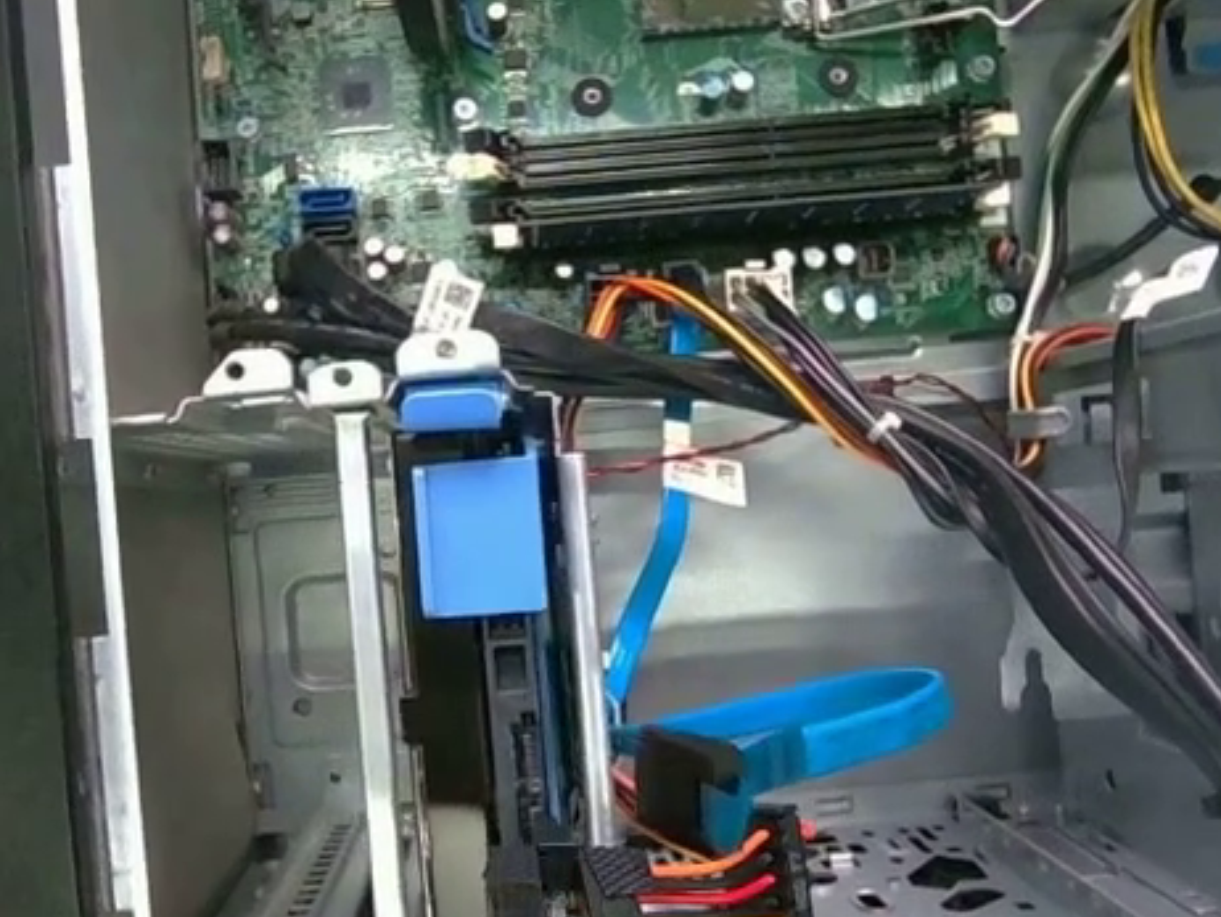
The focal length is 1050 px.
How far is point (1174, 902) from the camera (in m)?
0.25
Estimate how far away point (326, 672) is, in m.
0.33
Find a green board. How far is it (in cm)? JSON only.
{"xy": [331, 104], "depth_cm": 32.0}
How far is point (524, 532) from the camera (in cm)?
17.8
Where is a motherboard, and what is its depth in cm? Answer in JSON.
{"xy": [548, 70], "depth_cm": 32.0}
